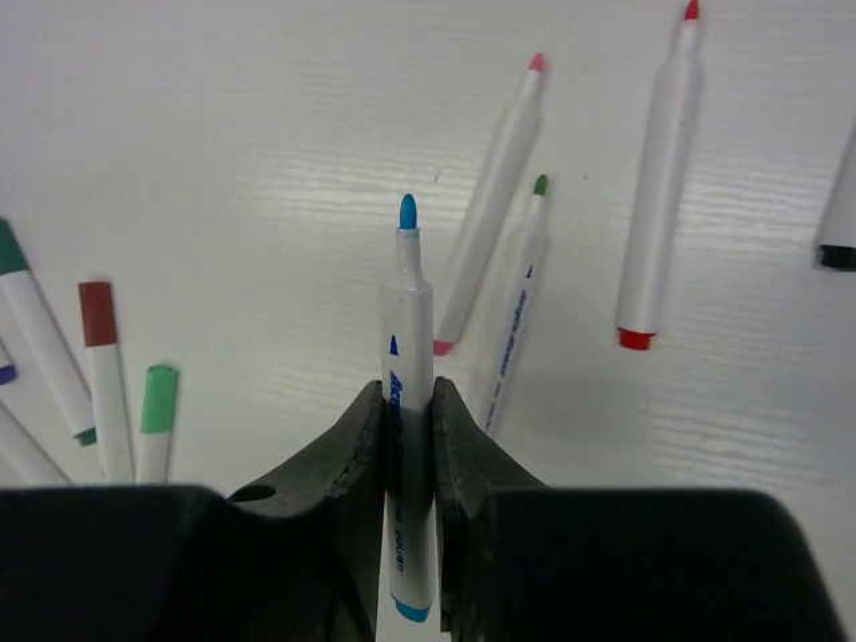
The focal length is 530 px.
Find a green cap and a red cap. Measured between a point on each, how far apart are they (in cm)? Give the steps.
Green cap: pixel (162, 380), depth ~ 24.0 cm
Red cap: pixel (96, 293), depth ~ 24.4 cm
Offset across the image ~ 5.2 cm
Depth offset = 24.4 - 24.0 = 0.4 cm
Straight-line distance = sqrt(offset across the image**2 + depth offset**2) = sqrt(5.2**2 + 0.4**2) = 5.2 cm
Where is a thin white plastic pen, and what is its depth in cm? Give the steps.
Pixel: (530, 241)
Opposite edges: (497, 299), (530, 307)
Size in the image = sqrt((530 - 497)**2 + (307 - 299)**2) = 34 px
Real size ~ 1.2 cm
Distance from the camera = focal length * real size / size in the image = 530 * 1.2 / 34 = 18.7 cm
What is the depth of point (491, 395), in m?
0.203
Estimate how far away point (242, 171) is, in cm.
22.0
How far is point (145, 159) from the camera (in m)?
0.232
